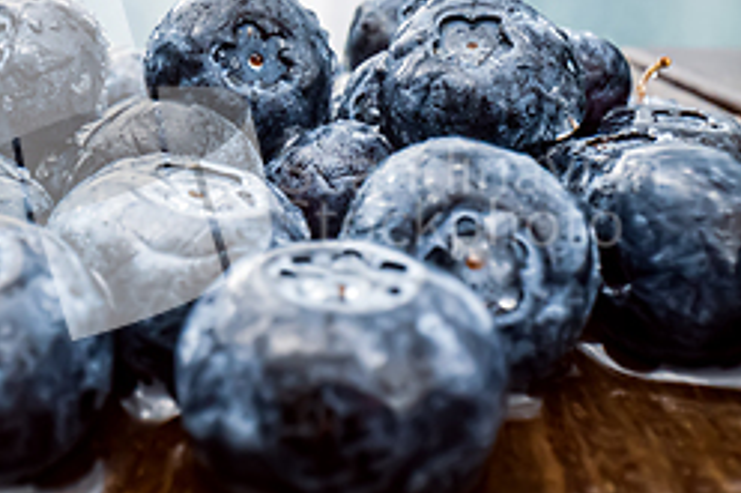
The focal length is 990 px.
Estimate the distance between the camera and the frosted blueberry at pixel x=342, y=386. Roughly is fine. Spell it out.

five centimetres

